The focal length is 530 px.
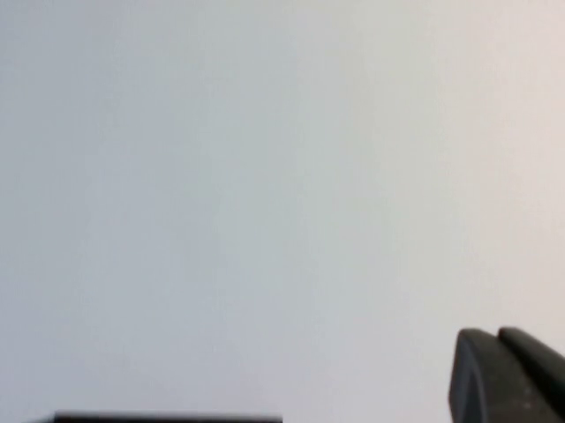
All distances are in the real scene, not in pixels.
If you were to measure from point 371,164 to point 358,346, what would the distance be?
19.8 cm

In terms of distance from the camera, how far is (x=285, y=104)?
1.895 feet

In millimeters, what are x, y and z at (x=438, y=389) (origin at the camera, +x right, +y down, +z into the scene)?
(168, 177, 576)

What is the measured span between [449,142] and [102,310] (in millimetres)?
416

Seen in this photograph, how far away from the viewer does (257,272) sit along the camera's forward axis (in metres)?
0.585

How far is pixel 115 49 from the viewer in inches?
22.70

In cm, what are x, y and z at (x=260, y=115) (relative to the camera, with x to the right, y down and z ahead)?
(-2.2, -11.7, 57.9)

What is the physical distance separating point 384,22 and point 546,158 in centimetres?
22.5

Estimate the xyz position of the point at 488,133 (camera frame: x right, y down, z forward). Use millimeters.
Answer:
(221, -96, 576)

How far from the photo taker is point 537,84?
57.3 centimetres

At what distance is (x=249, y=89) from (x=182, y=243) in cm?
18.3

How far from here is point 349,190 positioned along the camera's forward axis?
0.580 metres

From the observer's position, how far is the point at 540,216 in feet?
1.891

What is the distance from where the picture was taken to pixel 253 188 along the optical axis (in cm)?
58.1

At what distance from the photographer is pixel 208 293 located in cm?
58.5

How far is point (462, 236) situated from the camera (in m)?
0.578

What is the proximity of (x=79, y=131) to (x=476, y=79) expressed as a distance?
0.429 m

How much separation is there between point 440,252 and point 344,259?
0.102 metres
